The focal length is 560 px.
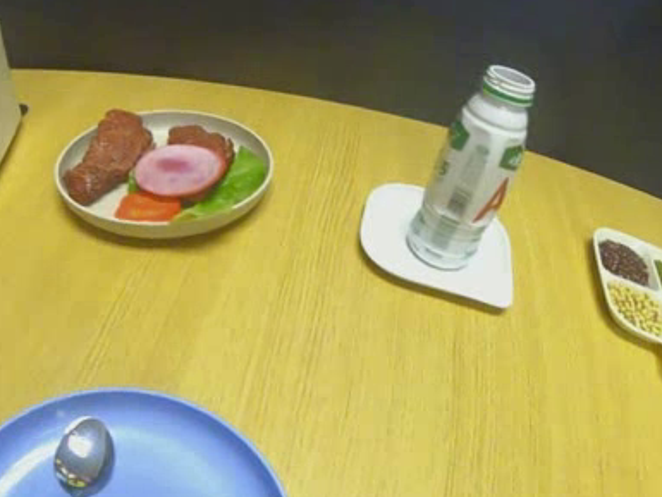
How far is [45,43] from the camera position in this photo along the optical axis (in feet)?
1.951

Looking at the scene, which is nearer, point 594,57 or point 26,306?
point 26,306

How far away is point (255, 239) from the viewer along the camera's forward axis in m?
0.450

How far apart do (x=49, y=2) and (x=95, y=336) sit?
1.653 ft

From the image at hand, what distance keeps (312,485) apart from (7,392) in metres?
0.203

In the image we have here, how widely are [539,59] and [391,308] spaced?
0.393 m

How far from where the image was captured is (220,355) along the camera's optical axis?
35.4 centimetres

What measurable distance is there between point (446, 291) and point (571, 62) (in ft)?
1.216

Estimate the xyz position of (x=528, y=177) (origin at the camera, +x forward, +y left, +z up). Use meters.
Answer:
(0.629, -0.237, 0.104)

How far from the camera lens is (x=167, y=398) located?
0.934 ft

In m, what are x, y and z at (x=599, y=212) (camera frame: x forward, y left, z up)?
(0.611, -0.324, 0.064)

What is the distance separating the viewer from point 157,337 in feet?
1.164

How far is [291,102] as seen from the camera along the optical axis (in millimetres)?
643

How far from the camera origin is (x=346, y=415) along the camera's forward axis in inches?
13.31

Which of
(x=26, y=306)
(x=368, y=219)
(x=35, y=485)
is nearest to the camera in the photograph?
(x=35, y=485)

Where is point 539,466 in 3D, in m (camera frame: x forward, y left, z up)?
(0.336, -0.151, -0.162)

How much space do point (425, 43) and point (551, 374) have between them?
16.23 inches

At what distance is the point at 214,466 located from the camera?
275 mm

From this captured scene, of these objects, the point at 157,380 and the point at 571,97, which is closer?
the point at 157,380

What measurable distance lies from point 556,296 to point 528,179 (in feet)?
0.681

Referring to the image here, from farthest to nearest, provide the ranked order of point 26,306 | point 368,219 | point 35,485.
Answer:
point 368,219 → point 26,306 → point 35,485

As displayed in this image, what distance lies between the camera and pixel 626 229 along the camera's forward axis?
0.600 m
